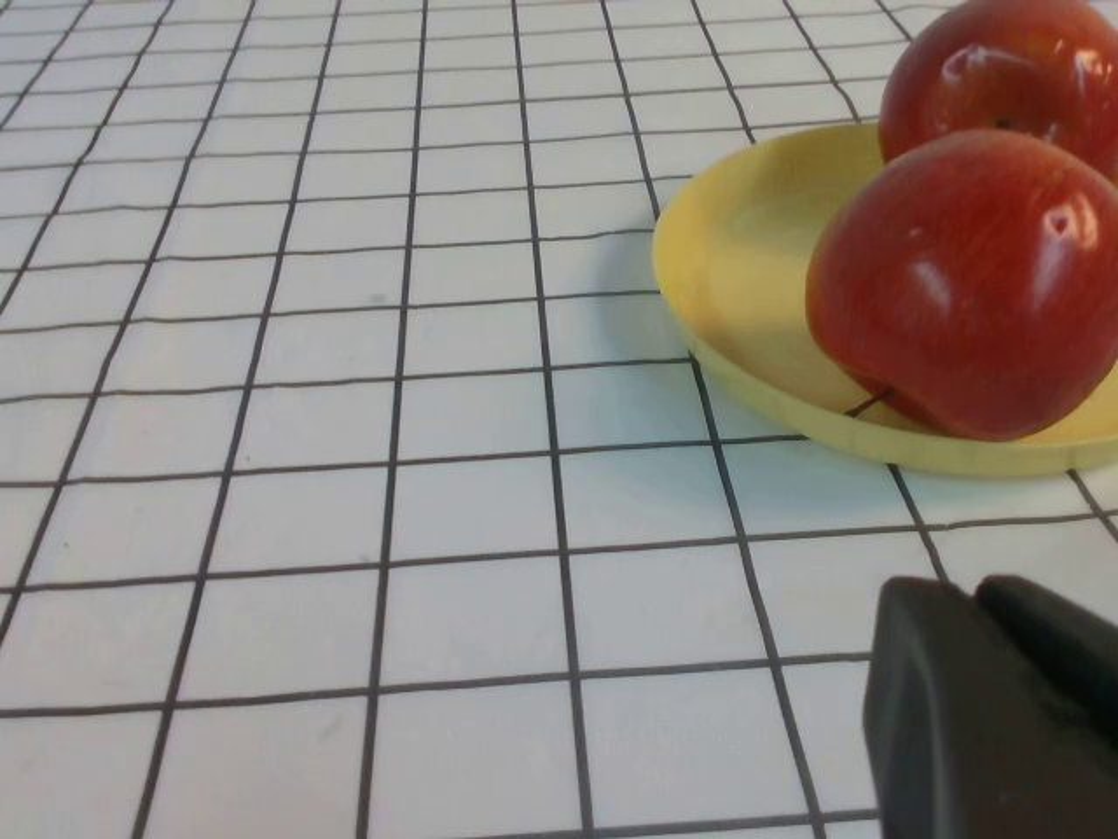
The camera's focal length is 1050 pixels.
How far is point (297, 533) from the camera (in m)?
0.28
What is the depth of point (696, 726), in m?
0.24
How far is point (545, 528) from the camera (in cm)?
28.1
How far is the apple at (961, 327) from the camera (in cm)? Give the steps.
Physical size ≈ 7.6 cm
Endpoints: (961, 131), (961, 436)
Size in the image = 436 - 131 = 305 px
Distance from the camera = focal length × physical size / size in the image = 1050 × 7.6 / 305 = 26.2 cm
